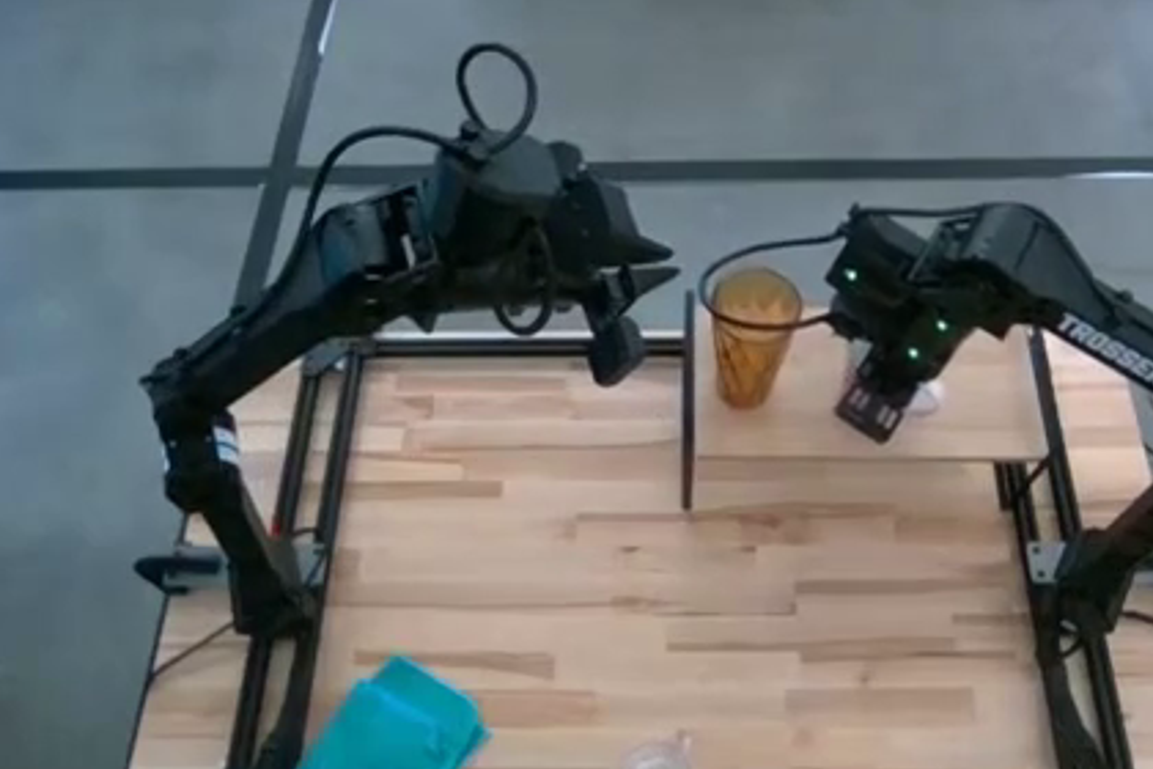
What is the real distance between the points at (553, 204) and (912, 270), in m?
0.284
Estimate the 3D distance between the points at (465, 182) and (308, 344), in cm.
16.9
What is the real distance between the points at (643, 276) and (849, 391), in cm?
23.1
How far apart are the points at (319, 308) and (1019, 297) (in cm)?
48.8
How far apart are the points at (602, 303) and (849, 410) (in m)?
0.264
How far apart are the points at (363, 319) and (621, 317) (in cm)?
17.7
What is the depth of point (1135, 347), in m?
0.634
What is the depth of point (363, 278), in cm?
55.2
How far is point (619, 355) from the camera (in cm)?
62.4
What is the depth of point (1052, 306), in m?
0.644
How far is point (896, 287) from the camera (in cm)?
70.8
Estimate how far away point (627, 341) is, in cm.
62.4
